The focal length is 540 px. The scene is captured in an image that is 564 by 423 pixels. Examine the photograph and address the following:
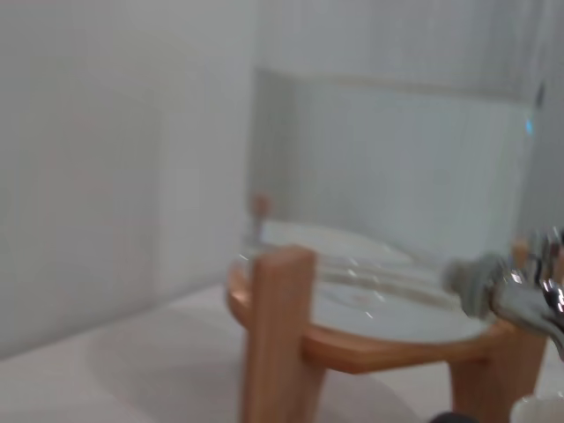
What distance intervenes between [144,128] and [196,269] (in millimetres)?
159

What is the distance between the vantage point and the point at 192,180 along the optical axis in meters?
0.50

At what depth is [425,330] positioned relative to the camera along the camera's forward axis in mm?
261

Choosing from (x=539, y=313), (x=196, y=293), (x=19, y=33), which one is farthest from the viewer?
(x=196, y=293)

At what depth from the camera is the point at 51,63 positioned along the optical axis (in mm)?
367

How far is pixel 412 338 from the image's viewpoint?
10.04 inches

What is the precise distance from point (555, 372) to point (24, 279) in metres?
0.44

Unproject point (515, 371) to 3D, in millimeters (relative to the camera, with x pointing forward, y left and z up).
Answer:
(309, -136, -90)

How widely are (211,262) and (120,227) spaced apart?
0.12 metres

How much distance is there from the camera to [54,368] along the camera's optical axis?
377mm

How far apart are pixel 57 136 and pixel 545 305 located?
12.74 inches

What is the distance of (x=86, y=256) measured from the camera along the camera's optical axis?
0.43m

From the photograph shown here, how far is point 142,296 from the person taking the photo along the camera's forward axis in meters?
0.49

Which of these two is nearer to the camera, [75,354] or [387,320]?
[387,320]

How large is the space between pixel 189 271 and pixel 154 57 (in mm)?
206

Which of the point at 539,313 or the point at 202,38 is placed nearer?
the point at 539,313

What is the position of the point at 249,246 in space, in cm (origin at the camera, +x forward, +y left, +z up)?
(31.3, 1.5, -1.9)

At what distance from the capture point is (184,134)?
0.48 metres

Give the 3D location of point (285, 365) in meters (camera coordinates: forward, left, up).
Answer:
(0.240, -0.004, -0.068)

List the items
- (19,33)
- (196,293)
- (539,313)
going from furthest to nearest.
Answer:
(196,293)
(19,33)
(539,313)

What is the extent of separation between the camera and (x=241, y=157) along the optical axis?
544mm

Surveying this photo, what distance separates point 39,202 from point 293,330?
23.7 centimetres

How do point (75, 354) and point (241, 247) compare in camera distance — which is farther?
point (241, 247)
